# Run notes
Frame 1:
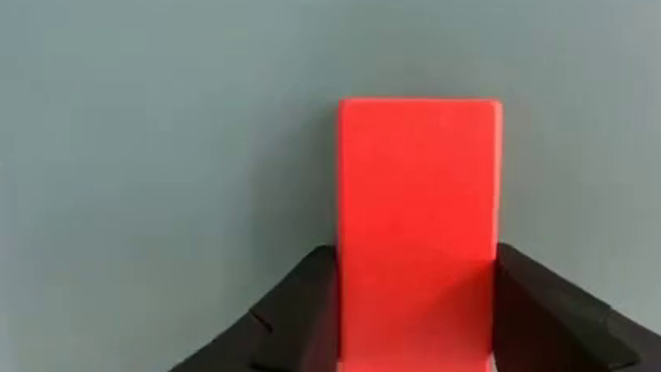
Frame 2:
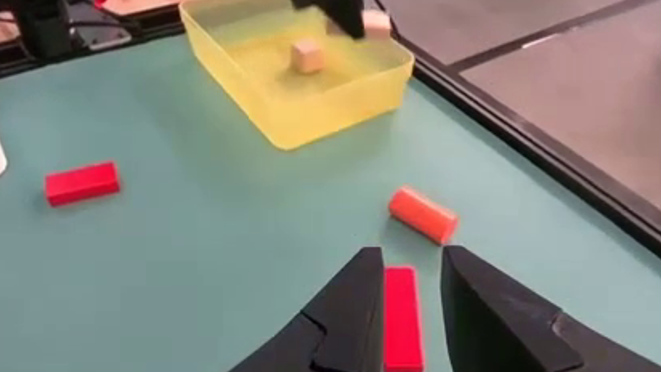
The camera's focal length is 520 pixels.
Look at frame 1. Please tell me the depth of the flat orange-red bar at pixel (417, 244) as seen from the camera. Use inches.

3.7 inches

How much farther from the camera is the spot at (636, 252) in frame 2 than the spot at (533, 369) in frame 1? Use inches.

15.7 inches

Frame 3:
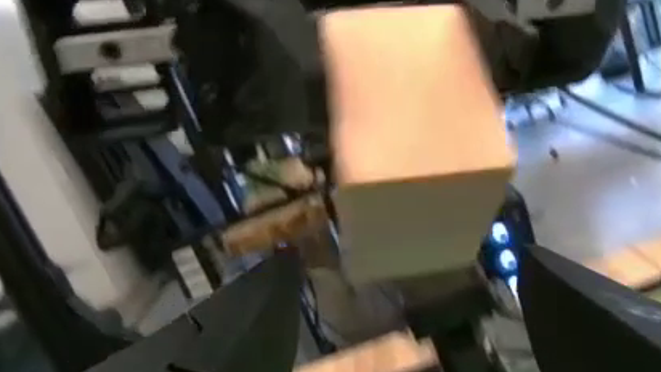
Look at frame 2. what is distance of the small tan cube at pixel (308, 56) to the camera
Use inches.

25.8 inches

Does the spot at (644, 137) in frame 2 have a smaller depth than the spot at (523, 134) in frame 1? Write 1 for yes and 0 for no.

0

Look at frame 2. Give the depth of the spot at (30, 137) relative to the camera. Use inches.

22.5 inches

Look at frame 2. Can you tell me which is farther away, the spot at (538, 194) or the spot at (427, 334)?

The spot at (538, 194)

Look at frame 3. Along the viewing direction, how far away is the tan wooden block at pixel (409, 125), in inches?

3.7 inches

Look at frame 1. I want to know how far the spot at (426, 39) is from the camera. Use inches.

4.2 inches

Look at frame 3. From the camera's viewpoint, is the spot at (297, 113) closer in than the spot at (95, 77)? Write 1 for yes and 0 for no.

1

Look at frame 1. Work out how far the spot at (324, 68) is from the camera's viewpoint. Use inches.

4.3 inches

